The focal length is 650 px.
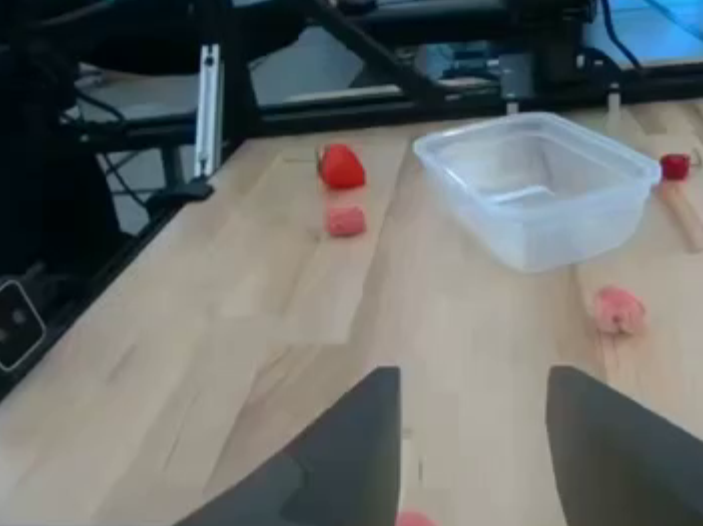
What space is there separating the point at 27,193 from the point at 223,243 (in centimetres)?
42.2

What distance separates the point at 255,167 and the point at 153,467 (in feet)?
1.38

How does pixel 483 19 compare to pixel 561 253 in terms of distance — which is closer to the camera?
pixel 561 253

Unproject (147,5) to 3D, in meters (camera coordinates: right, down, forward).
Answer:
(-0.273, -0.350, 0.918)

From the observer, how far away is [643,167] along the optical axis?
39.6 centimetres

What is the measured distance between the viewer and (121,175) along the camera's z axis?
82.9 cm

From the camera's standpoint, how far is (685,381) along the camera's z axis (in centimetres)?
29.7

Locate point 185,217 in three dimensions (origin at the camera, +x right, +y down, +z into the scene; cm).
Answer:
(-14.5, -4.1, 59.6)

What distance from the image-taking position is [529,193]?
51.0cm

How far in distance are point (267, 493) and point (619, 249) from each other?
398 mm

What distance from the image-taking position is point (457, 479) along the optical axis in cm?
27.3

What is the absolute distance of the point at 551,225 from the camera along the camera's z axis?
380 mm

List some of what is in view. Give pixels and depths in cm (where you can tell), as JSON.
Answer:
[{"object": "clear plastic rectangular tupperware", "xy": [537, 187]}, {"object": "wooden bench", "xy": [447, 373], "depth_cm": 33.6}]

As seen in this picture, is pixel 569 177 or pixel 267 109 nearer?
pixel 569 177

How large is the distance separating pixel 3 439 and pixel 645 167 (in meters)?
0.40

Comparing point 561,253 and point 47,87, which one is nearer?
point 561,253

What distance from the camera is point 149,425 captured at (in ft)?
1.13

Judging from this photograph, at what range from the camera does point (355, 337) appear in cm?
38.2
